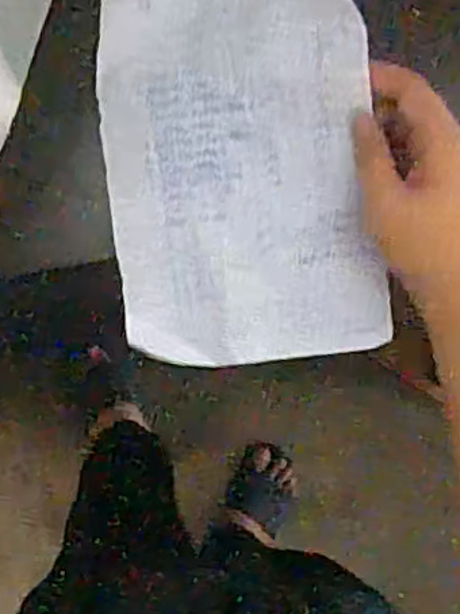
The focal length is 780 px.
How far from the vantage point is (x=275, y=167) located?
477mm

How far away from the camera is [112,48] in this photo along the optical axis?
0.50 m

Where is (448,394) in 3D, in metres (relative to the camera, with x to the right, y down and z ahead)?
(0.123, 0.049, 0.429)

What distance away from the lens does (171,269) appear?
489mm

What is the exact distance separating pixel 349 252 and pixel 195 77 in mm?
139

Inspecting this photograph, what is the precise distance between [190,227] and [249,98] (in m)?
0.08

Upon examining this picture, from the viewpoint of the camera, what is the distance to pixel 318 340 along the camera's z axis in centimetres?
47.9

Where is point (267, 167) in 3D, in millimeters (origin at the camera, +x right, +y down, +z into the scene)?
(23, -83, 479)

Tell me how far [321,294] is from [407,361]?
6.8cm

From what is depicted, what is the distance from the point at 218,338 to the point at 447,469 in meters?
0.16

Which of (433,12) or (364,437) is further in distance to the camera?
(433,12)

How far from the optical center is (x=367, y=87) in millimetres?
459

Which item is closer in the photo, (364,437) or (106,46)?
(364,437)

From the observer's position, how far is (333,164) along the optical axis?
1.539 feet

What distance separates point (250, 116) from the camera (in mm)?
479

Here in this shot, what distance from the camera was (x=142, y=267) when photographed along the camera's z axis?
492mm

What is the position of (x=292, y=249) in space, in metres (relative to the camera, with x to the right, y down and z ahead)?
(0.039, -0.034, 0.478)

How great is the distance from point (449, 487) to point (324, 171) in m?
0.20

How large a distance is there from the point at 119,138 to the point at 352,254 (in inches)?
6.27

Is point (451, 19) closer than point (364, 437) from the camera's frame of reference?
No

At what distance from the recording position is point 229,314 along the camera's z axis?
481 millimetres
